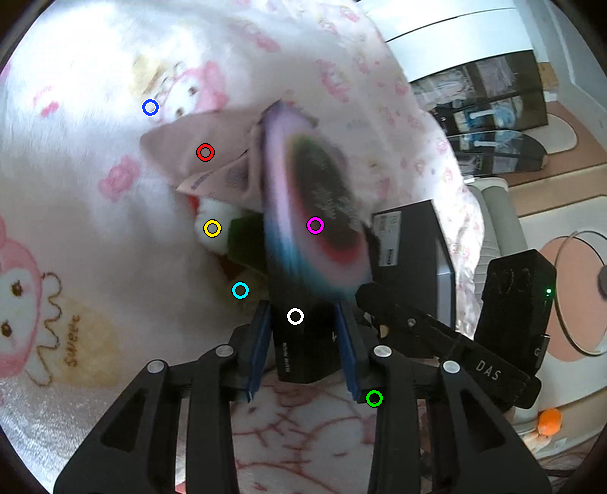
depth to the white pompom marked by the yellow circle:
14.5 centimetres
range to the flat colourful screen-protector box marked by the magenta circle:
13.1 centimetres
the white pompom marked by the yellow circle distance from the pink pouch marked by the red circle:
5.7 centimetres
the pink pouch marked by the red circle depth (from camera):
14.7 centimetres
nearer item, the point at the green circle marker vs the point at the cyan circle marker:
the point at the green circle marker
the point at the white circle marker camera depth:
10.9 centimetres
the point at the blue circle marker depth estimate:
11.2 centimetres
